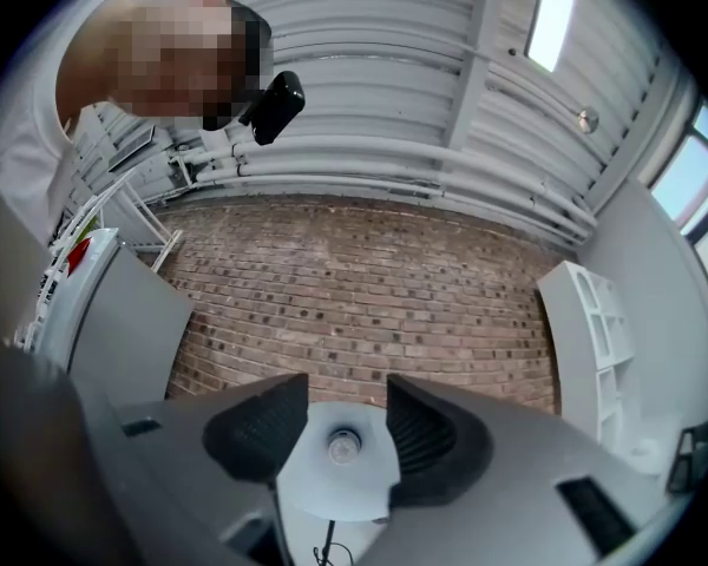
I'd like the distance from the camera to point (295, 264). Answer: I'd estimate 98.0 cm.
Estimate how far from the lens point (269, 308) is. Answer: Roughly 84.1 cm from the viewpoint.
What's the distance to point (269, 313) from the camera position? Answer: 83.0 cm.
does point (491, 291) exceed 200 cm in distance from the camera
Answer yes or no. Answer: no
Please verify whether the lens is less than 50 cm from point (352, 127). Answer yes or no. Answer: no
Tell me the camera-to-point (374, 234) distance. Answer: Point (374, 234) sits about 113.2 cm away.
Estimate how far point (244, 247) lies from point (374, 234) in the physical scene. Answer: About 85.4 cm, straight-line.
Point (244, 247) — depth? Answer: I'd estimate 103.6 cm.
